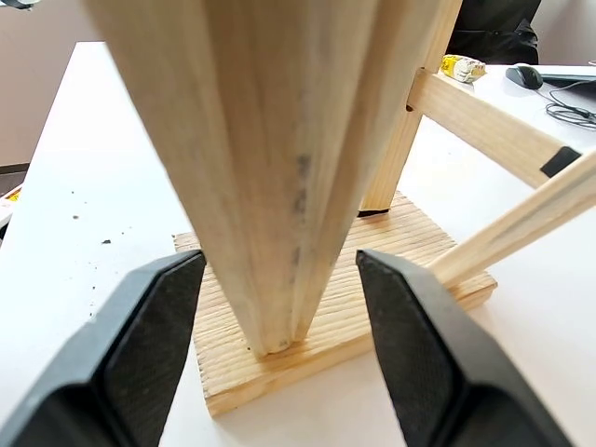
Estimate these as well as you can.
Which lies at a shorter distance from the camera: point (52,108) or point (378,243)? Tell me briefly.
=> point (378,243)
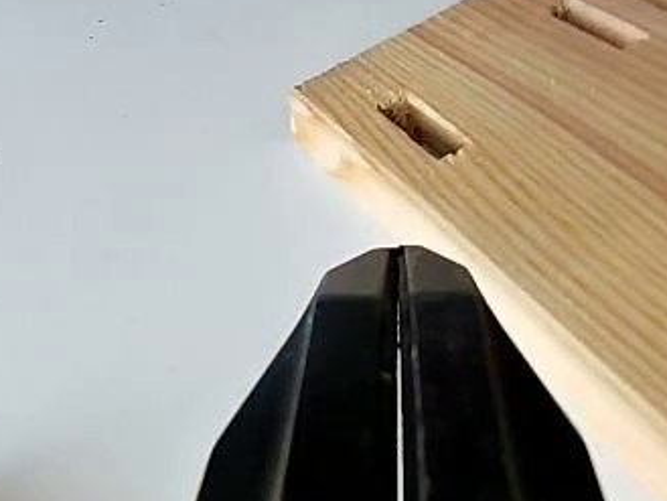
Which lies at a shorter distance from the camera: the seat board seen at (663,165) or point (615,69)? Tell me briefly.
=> the seat board seen at (663,165)
